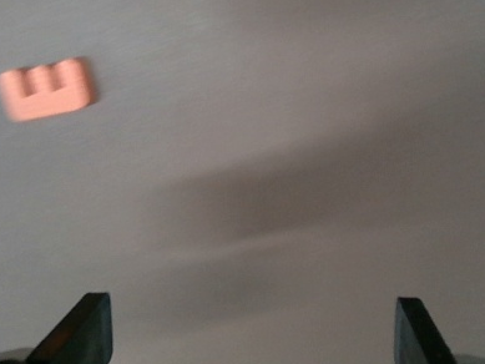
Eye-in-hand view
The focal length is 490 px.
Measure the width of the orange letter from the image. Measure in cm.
Approximately 2.0 centimetres
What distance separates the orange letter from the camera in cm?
Approximately 19.1 centimetres
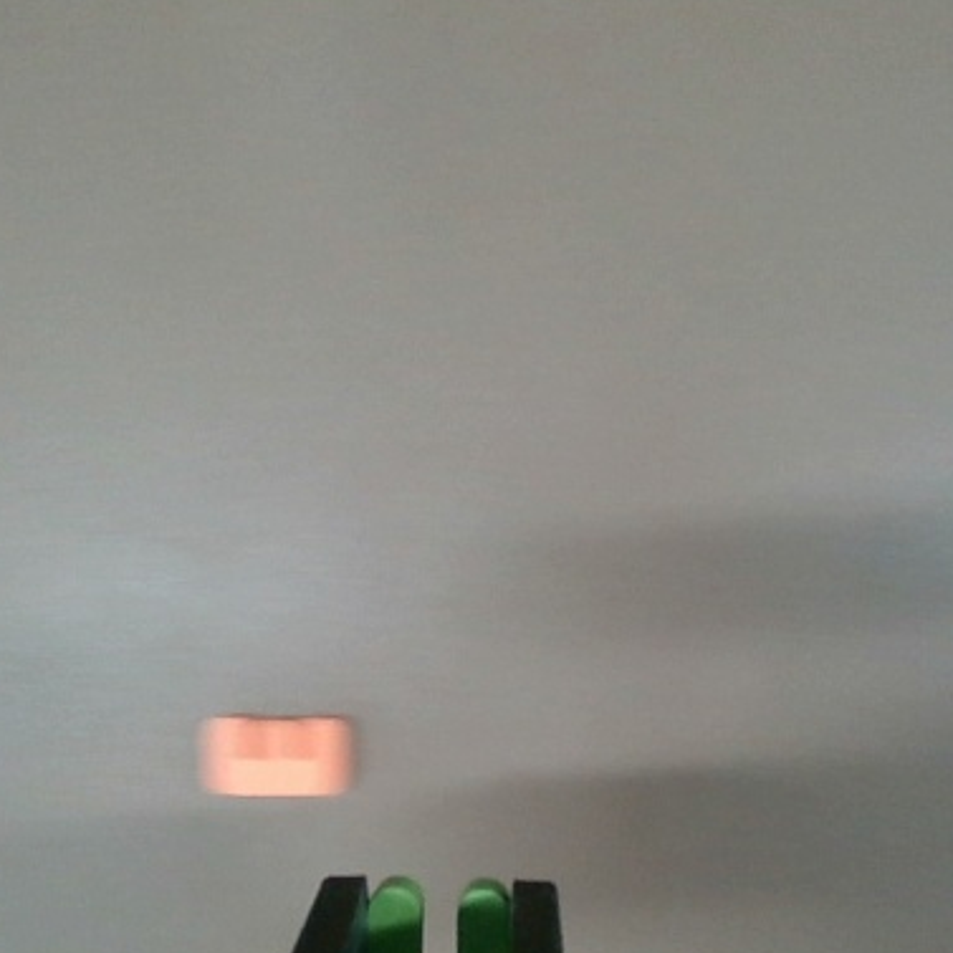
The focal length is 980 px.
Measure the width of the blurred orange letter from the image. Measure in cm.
Approximately 2.0 centimetres
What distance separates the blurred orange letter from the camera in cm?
Approximately 25.3 centimetres
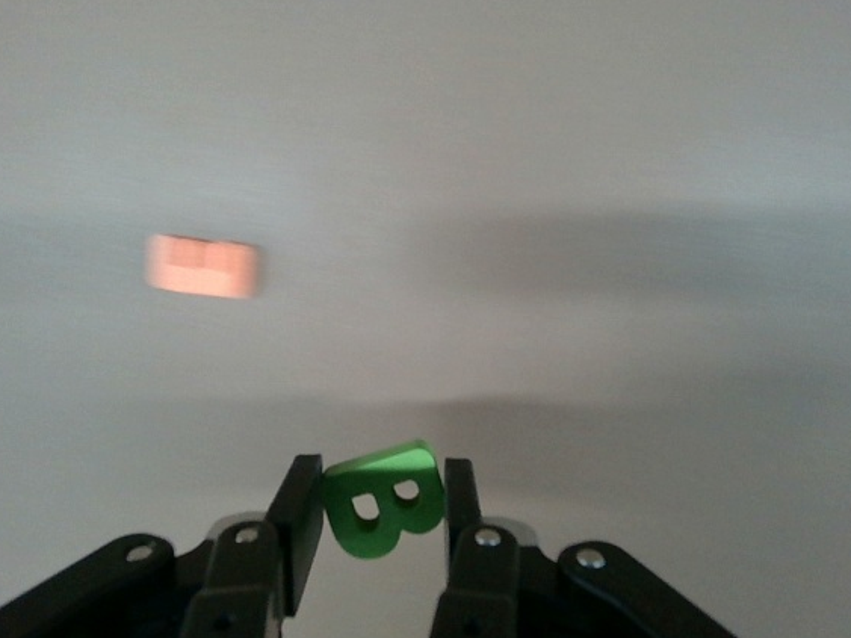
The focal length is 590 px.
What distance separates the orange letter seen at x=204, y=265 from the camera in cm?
Approximately 21.0 centimetres
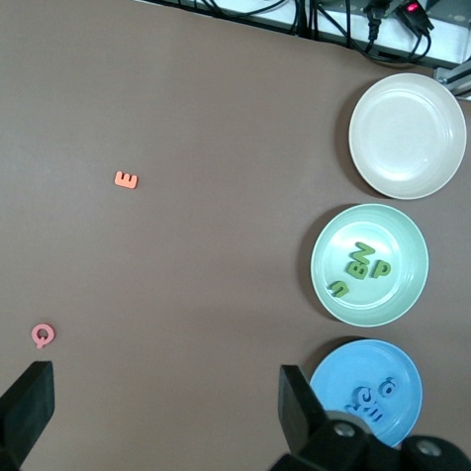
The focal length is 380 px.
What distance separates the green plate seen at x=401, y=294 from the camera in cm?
Approximately 62.8 centimetres
